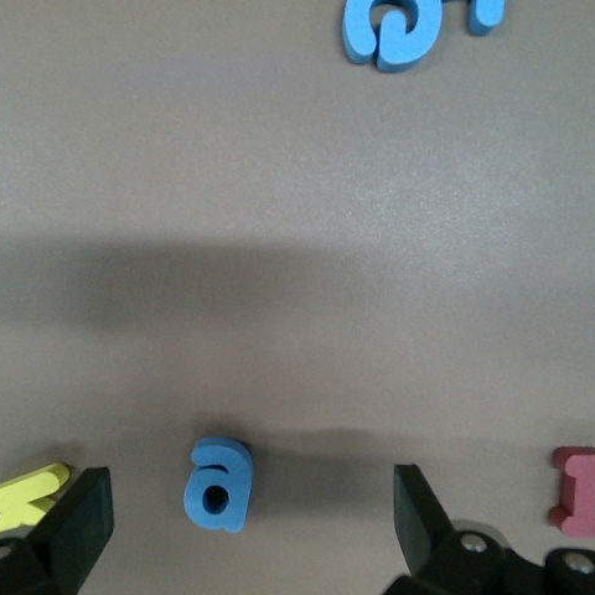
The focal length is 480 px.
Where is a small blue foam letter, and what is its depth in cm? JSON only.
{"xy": [217, 490], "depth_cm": 18.4}
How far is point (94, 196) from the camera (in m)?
0.170
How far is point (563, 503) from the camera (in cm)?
17.8
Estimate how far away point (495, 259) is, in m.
0.170
